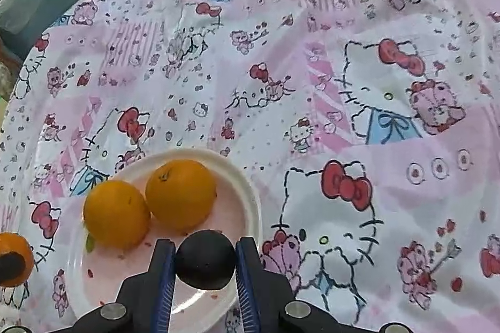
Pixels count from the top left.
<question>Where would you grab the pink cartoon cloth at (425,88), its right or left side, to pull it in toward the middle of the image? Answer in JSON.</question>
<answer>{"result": "left"}</answer>
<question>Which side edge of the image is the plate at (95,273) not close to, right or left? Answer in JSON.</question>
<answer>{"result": "right"}</answer>
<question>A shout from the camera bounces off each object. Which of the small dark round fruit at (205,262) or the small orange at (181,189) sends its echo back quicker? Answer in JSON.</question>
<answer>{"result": "the small dark round fruit"}</answer>
